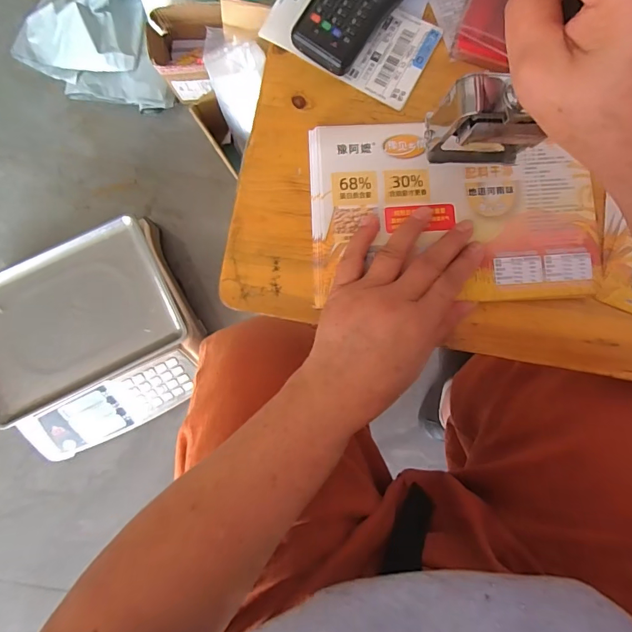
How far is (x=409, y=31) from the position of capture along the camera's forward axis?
31.8 centimetres

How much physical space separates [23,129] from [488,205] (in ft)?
3.155

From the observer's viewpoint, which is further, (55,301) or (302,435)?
(55,301)

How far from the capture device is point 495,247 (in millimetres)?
308

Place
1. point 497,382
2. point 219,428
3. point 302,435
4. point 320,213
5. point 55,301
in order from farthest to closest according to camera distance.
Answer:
point 55,301 > point 497,382 > point 219,428 > point 320,213 > point 302,435

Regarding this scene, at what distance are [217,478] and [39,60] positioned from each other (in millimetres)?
986

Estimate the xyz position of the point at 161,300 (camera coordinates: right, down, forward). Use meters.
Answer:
(-0.258, -0.032, 0.747)

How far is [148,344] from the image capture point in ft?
2.532

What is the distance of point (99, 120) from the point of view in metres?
0.873

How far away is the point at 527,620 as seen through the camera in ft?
0.718

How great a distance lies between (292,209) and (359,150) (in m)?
0.070

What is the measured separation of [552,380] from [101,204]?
0.865 m

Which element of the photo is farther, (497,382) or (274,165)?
(497,382)

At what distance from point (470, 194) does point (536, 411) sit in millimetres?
211

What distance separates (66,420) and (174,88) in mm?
636

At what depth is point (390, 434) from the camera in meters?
0.849

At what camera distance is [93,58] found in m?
0.807

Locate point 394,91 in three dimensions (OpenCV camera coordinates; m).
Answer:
(0.064, -0.182, 0.319)

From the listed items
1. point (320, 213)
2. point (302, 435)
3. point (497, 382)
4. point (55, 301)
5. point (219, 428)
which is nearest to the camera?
point (302, 435)

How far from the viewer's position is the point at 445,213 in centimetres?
31.0

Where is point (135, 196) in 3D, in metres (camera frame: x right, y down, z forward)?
(-0.362, -0.247, 0.872)

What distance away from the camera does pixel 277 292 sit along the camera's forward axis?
328 mm

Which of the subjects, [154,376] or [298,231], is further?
[154,376]
